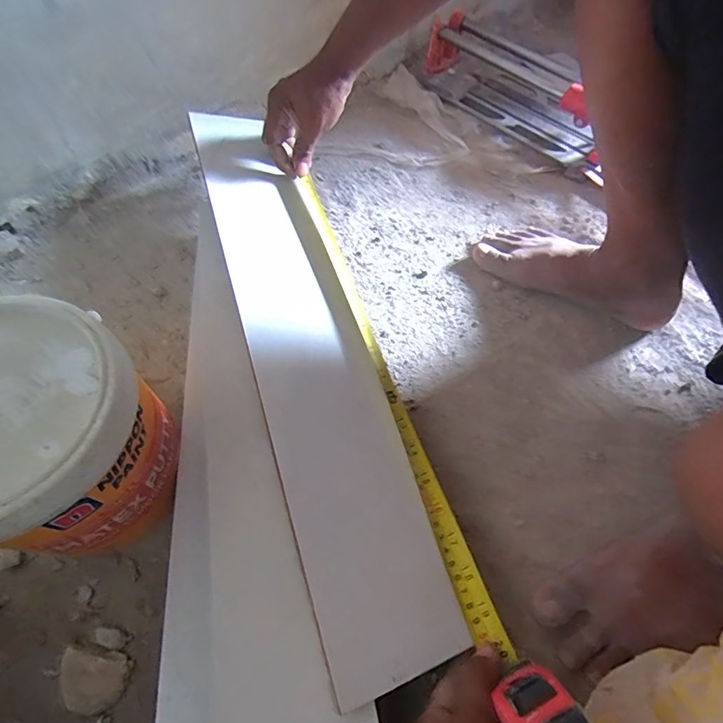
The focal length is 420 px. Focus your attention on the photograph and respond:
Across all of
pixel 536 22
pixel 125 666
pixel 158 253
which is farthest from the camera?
pixel 536 22

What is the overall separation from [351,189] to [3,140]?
39.4 cm

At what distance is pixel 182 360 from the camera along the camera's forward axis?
0.454m

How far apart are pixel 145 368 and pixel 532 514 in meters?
0.414

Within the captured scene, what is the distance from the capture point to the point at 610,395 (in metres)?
0.464

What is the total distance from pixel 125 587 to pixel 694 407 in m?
0.584

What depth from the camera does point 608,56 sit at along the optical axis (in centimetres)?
28.0

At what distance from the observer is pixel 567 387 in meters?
0.466

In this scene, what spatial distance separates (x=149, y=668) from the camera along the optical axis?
31.8cm

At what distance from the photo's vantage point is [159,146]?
1.803 ft

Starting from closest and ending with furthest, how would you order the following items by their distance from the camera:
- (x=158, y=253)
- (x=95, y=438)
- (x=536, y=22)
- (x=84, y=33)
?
(x=95, y=438)
(x=84, y=33)
(x=158, y=253)
(x=536, y=22)

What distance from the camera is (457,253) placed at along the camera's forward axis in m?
0.553

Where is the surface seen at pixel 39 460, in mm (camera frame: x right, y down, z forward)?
(-180, 55, 235)

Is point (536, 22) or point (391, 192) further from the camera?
point (536, 22)

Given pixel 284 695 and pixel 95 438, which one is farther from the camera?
pixel 284 695

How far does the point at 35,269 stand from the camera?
498 millimetres

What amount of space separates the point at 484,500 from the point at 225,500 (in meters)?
0.236

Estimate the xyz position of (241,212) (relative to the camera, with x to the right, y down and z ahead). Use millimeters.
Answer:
(-127, -157, 447)

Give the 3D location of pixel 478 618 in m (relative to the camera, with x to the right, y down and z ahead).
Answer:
(0.084, 0.185, 0.304)

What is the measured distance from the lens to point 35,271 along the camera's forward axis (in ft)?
1.632

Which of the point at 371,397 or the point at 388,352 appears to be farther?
the point at 388,352

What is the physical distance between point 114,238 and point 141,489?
36.2 cm

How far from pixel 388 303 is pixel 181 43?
376 millimetres
